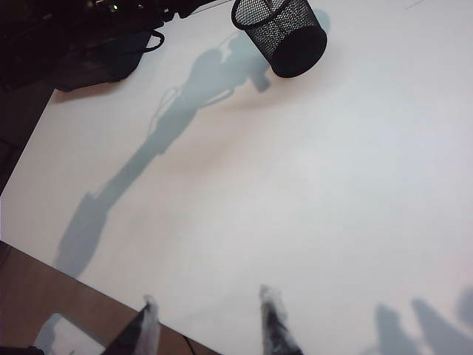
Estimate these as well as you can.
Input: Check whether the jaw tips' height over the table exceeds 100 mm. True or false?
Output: True.
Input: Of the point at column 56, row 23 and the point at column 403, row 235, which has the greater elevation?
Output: The point at column 56, row 23.
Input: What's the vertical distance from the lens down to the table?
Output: About 320 mm.
